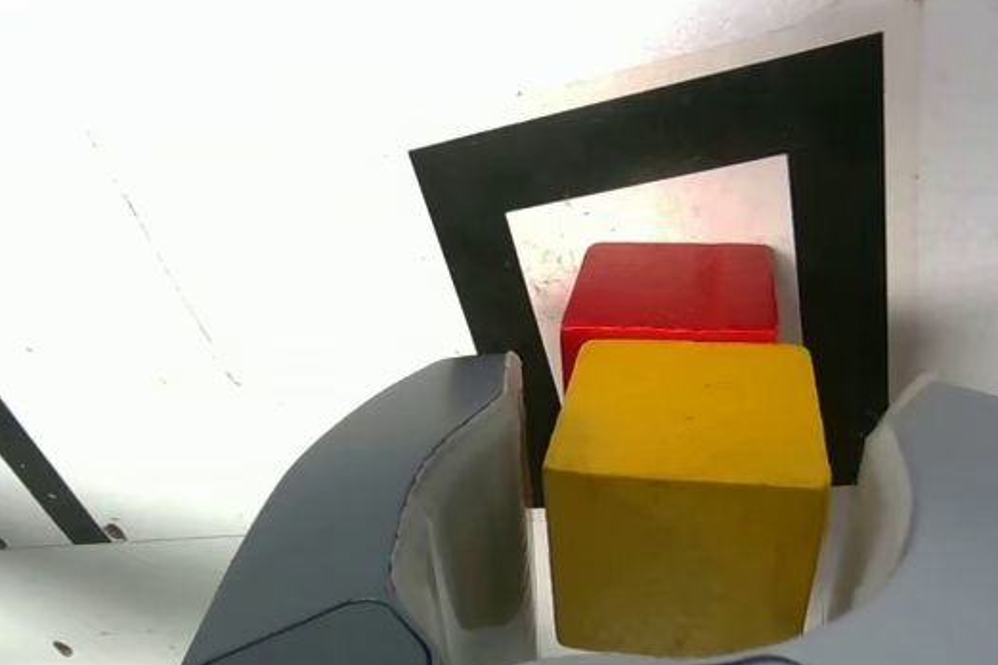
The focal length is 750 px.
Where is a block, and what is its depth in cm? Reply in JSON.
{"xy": [685, 469], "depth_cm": 10.9}
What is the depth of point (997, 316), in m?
0.160
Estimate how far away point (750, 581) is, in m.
0.113
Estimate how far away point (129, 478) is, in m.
0.257
